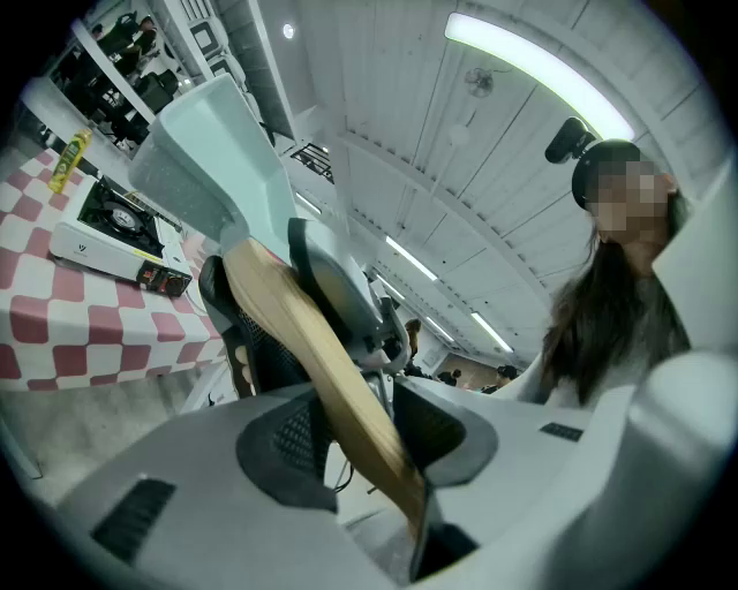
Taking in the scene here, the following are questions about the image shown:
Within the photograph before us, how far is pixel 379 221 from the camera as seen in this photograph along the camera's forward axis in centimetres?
363.8

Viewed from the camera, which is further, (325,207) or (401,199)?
(325,207)

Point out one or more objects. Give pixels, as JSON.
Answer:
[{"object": "pan", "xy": [212, 151]}, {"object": "handle", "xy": [308, 342]}]

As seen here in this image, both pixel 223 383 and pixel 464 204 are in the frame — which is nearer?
pixel 223 383

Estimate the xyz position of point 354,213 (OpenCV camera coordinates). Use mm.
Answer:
(-354, -1990, 4003)

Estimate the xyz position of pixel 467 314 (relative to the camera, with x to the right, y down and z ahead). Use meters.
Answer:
(2.266, 0.434, 3.687)

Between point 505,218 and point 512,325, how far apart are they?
7.880 feet

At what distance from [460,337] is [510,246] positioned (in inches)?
139.42

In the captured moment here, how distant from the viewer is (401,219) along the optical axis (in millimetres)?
3030

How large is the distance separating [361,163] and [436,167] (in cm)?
133.8

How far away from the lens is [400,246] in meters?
3.17

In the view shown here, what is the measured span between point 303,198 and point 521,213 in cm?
504.4

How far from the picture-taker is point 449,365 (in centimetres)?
463.5

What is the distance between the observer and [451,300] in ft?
12.37

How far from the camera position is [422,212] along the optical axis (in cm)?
248.3

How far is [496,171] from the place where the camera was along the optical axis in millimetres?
1229

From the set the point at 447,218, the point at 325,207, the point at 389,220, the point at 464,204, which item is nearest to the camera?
the point at 464,204

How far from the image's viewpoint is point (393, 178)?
227.4 centimetres
